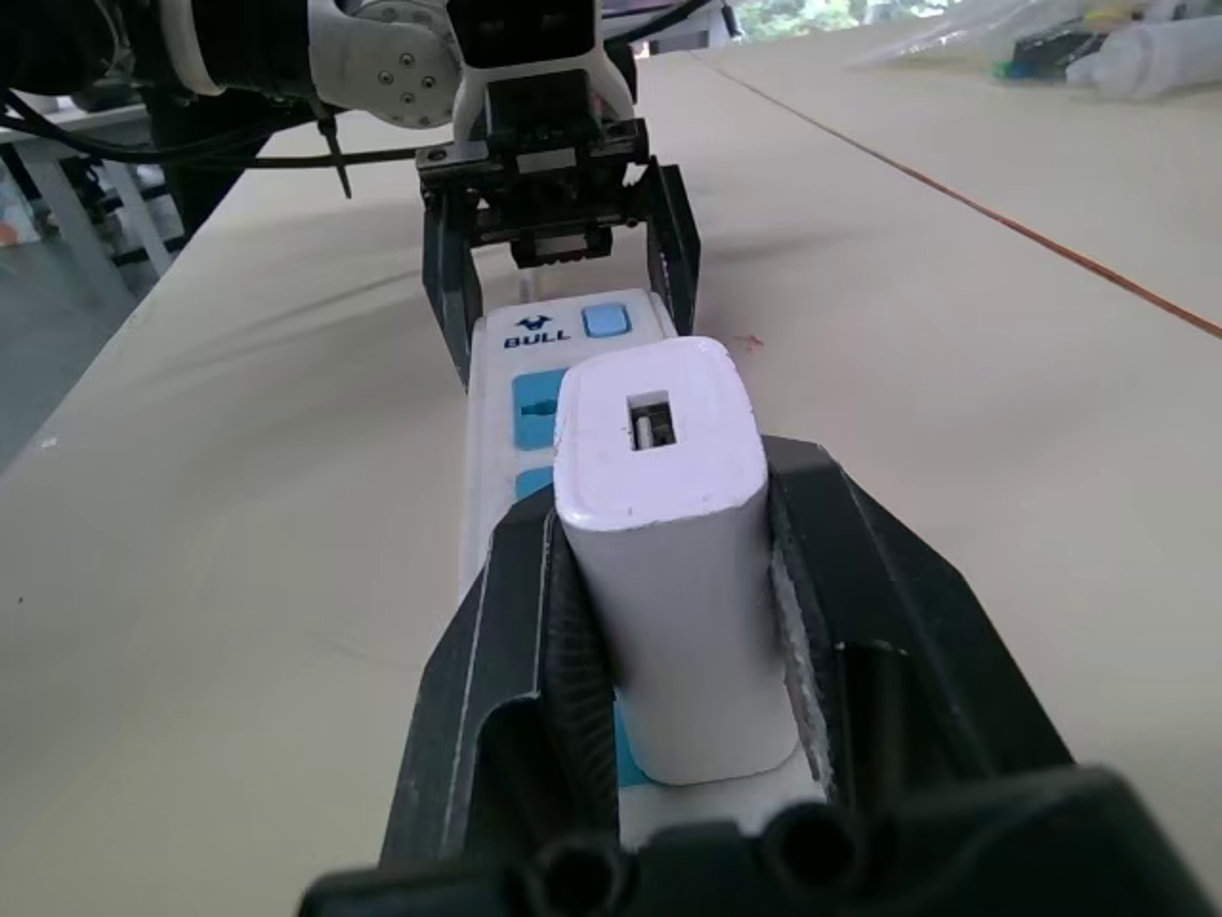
**Question:** Using a depth slice that isolates whichever of the charger and the blue switch is nearer, would the slice exclude the blue switch?
**Answer:** Yes

**Question:** In a nearest-first ordering of the blue switch and the charger by distance from the camera, would placing the charger first be wrong or correct?
**Answer:** Correct

